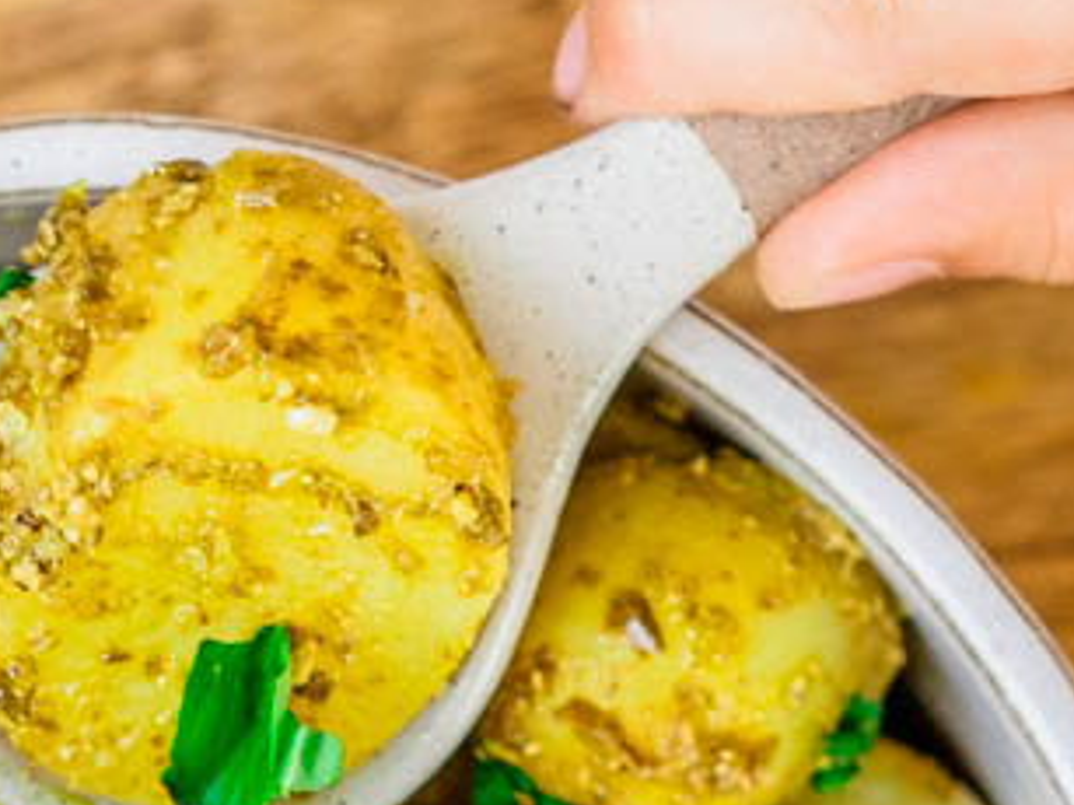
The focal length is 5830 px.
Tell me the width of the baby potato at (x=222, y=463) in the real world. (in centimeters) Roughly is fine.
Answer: 5
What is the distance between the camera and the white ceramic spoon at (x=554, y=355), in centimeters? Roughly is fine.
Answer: 52
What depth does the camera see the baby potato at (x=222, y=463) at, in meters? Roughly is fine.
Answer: 0.49
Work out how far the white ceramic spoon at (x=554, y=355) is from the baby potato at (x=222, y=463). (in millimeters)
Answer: 46
